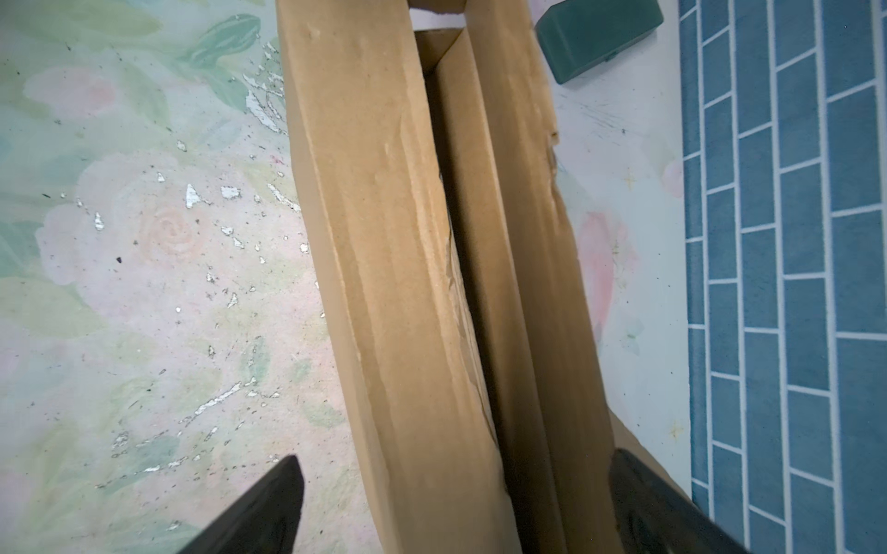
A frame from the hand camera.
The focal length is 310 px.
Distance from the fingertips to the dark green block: 45 centimetres.
